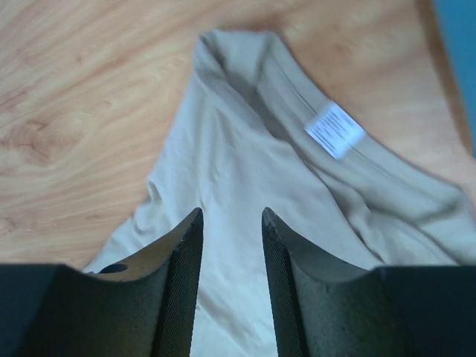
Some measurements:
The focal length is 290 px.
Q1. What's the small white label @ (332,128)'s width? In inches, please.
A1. 1.3 in

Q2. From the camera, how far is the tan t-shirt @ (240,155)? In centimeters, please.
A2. 25.1 cm

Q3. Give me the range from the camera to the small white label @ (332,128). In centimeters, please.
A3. 21.0 cm

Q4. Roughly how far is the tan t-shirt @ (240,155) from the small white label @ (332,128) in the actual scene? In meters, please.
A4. 0.080 m

